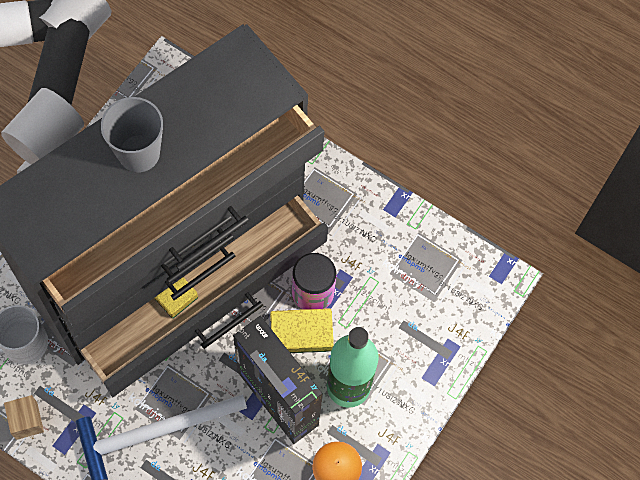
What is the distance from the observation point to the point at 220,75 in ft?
6.34

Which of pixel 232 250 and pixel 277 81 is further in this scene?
pixel 232 250

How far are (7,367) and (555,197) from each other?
66.00 inches

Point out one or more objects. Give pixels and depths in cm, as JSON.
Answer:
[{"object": "box", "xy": [277, 379], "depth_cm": 198.0}, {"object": "hammer", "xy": [146, 432], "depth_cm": 214.8}]

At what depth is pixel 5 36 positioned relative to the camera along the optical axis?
2115mm

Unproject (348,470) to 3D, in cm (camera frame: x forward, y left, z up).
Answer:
(209.0, -4.6, -37.5)

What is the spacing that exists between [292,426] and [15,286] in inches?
22.53

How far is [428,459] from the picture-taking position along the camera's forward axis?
312.2cm

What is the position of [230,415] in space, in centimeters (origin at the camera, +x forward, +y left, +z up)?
(218.8, 15.2, -29.9)

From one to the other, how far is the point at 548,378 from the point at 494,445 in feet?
0.73

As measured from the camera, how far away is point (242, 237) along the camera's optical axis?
2.29 m

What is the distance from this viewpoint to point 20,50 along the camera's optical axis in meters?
3.48

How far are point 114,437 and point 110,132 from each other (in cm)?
57.8

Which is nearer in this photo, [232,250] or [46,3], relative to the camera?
[46,3]

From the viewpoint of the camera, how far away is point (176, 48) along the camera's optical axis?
2434mm

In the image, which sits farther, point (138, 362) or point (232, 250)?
point (232, 250)

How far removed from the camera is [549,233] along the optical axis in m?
3.34

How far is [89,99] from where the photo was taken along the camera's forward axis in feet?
11.28
